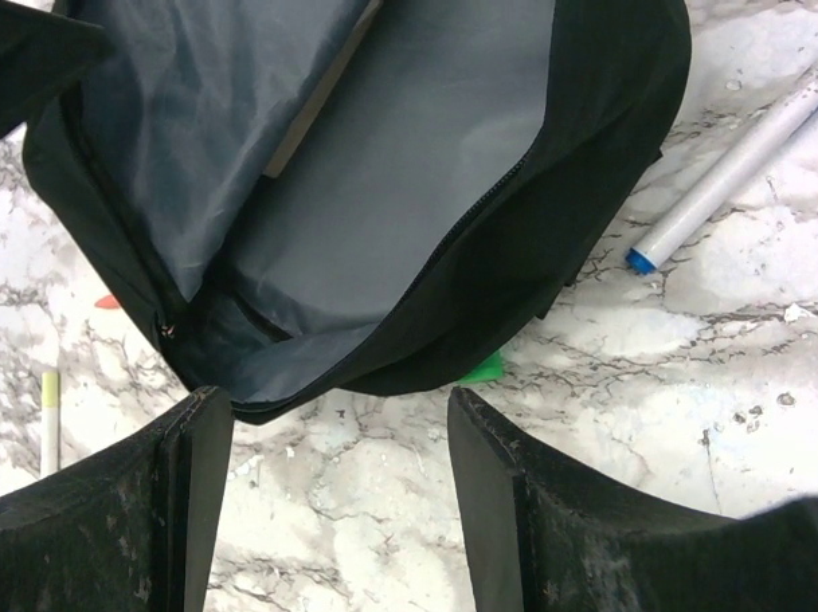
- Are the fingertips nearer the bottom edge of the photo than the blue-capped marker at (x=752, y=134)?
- yes
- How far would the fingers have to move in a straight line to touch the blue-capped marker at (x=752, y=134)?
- 231 mm
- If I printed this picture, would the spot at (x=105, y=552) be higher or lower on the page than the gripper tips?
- lower
